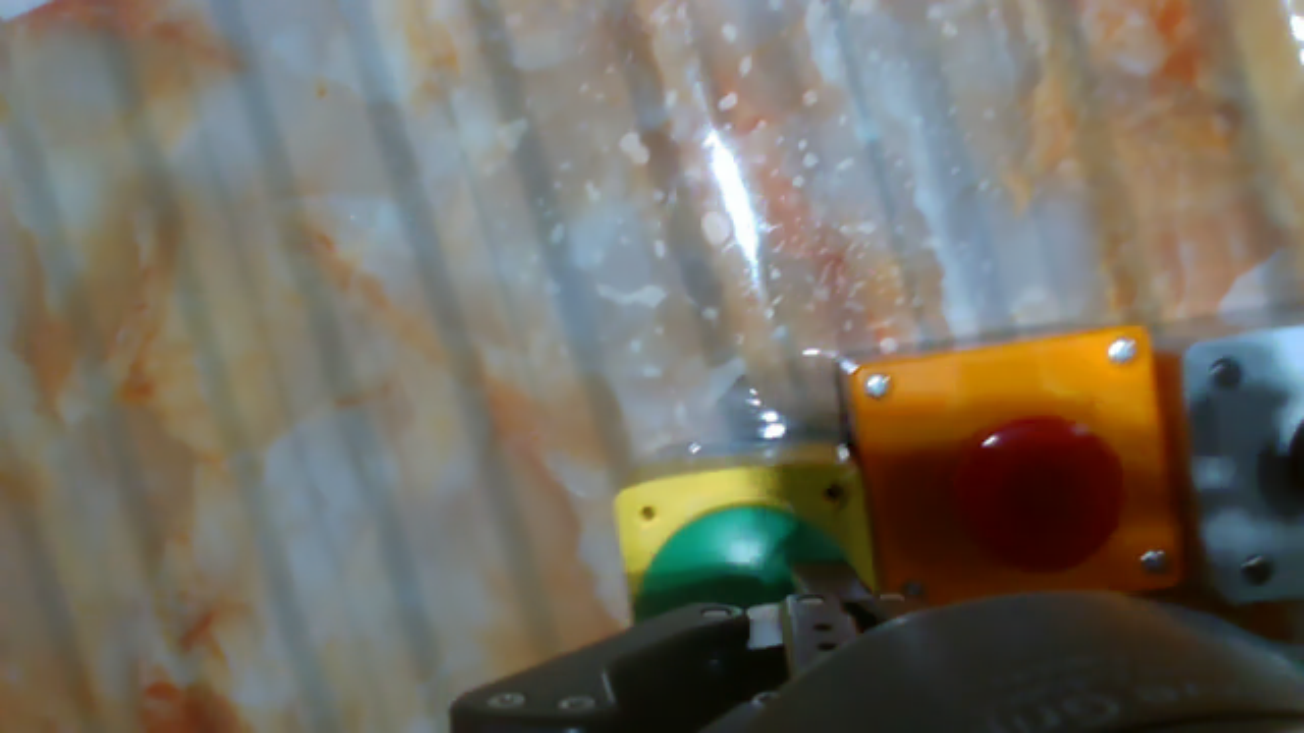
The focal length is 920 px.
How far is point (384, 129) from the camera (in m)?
0.33
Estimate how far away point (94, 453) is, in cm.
34.7
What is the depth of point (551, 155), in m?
0.32
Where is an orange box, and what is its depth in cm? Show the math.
Pixel: (1074, 379)
Edges: (867, 494), (1164, 454)
Span in the image = √((1164 - 867)² + (494 - 454)²) = 300 px
Real span ≈ 7.8 cm
Depth = focal length × real span / span in the image = 920 × 7.8 / 300 = 23.9 cm
